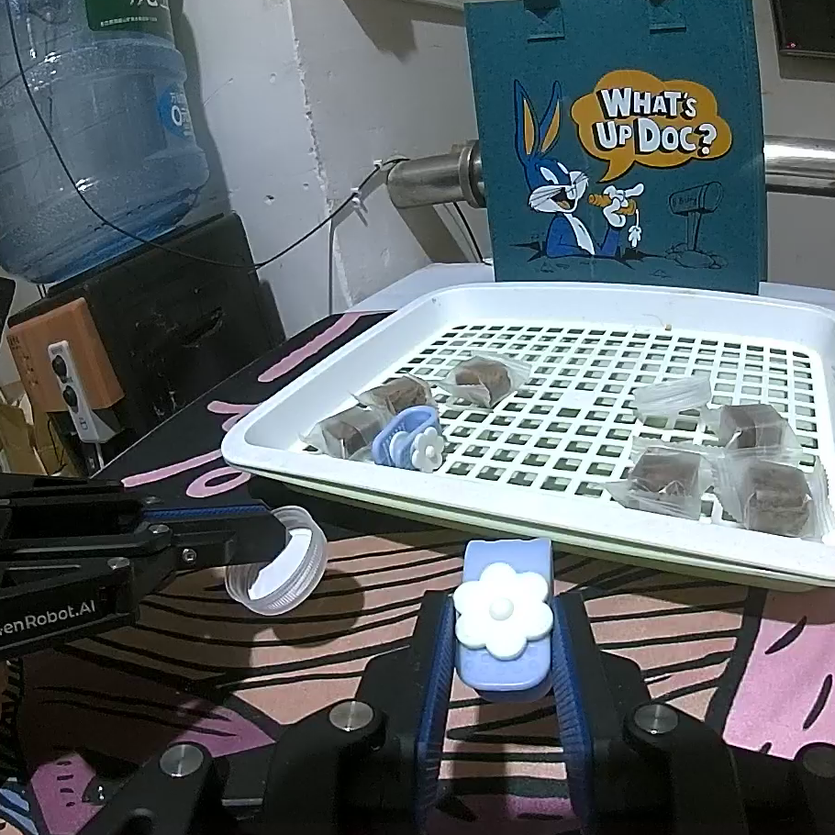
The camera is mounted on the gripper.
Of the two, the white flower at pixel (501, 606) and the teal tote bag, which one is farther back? I think the teal tote bag.
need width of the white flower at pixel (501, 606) Something like 19 mm.
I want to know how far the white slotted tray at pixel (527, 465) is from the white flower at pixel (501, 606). Just about 150 mm.
